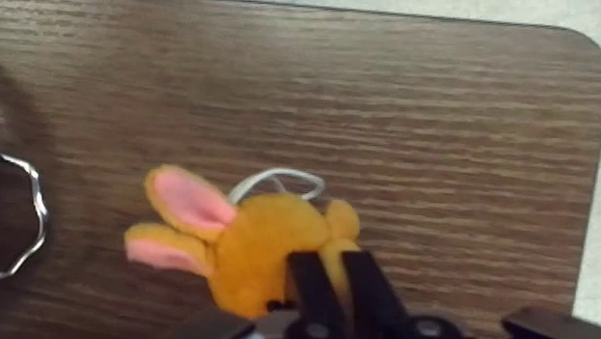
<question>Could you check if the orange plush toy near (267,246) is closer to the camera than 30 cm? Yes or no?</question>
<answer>yes</answer>
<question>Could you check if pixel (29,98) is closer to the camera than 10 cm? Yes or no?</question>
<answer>no</answer>
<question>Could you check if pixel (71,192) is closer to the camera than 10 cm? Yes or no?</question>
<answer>no</answer>
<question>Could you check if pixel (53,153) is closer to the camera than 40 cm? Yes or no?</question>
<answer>yes</answer>
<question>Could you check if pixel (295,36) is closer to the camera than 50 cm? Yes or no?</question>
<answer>yes</answer>
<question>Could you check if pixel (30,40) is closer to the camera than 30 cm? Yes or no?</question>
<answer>yes</answer>
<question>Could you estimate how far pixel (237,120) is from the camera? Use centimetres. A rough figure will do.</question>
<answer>approximately 23 cm</answer>
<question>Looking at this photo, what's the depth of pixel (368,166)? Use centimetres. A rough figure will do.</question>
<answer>approximately 22 cm</answer>
